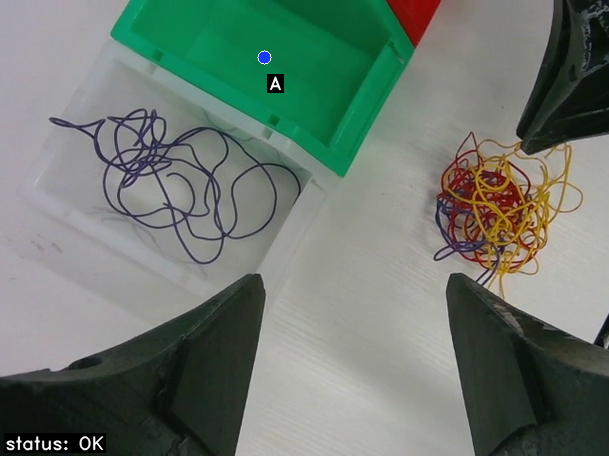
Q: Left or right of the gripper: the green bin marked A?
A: left
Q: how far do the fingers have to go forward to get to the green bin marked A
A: around 0.258 m
